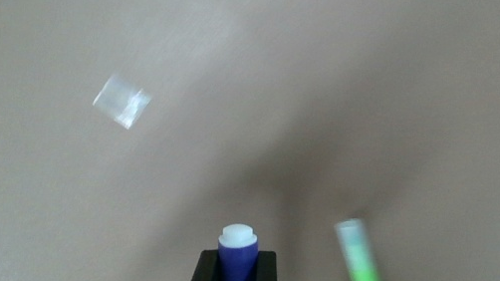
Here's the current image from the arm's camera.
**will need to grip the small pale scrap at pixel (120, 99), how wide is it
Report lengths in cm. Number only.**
2.7

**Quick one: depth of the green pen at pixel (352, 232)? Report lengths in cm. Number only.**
25.7

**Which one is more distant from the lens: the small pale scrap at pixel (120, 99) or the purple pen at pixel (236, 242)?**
small pale scrap

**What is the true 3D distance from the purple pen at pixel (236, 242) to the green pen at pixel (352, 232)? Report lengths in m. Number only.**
0.132

